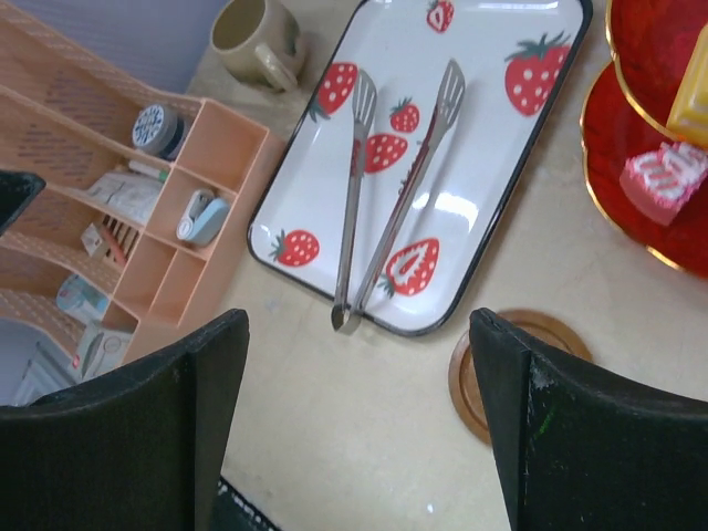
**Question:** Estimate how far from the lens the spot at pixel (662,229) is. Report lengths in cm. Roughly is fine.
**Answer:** 31

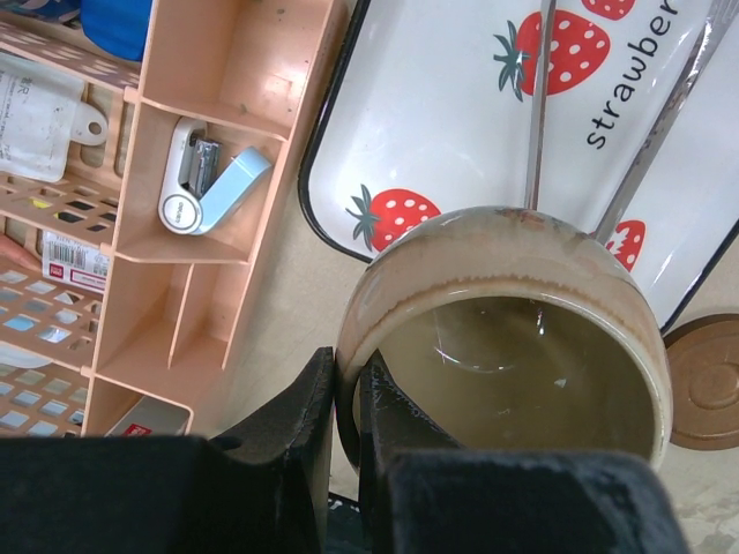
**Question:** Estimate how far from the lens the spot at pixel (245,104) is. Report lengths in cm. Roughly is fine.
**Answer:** 28

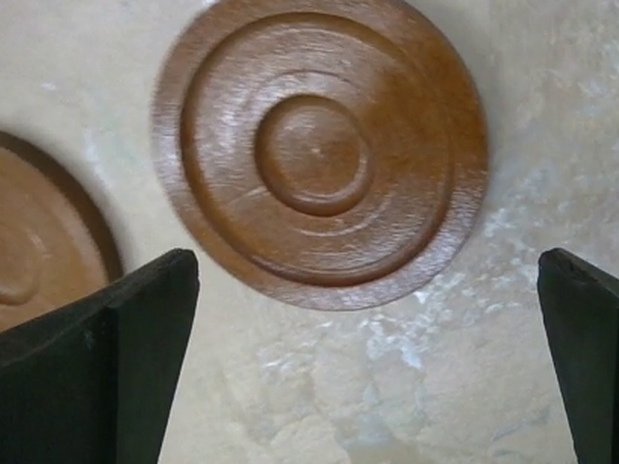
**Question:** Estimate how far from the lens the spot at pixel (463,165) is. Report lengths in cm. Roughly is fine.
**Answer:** 18

